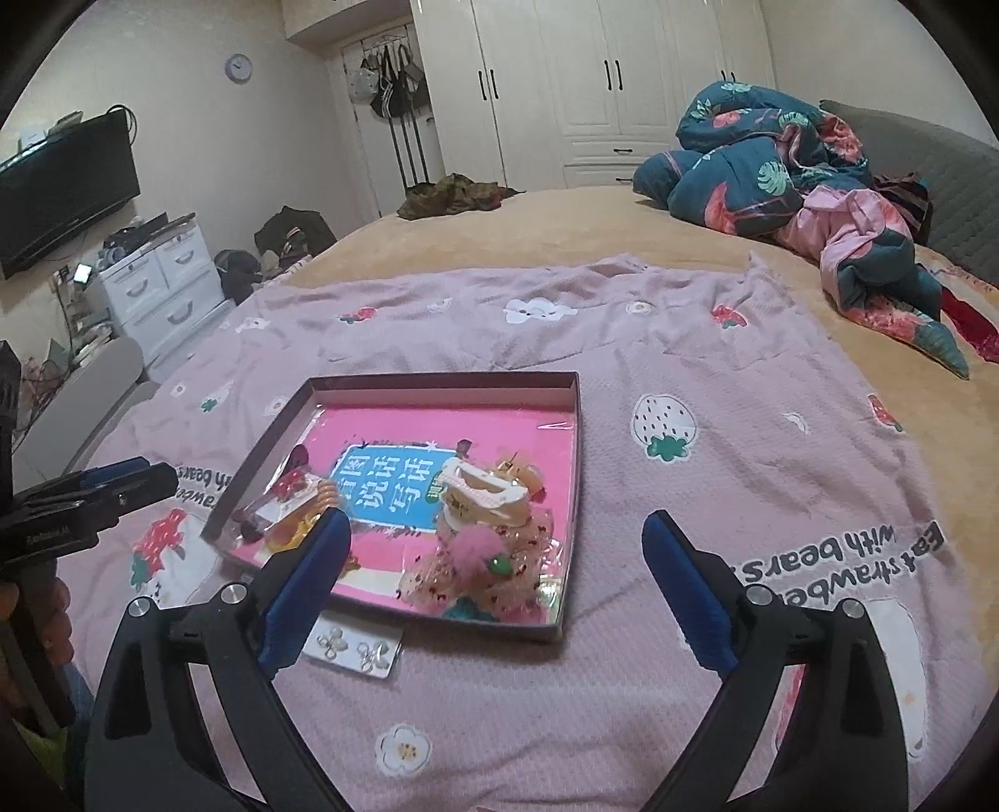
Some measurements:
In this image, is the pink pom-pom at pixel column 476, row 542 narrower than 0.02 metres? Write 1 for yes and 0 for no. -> 0
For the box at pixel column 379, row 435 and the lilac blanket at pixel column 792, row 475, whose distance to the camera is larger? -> box
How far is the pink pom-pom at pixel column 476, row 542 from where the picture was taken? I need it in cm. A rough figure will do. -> 21
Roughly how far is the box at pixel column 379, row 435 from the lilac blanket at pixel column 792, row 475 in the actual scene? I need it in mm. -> 383
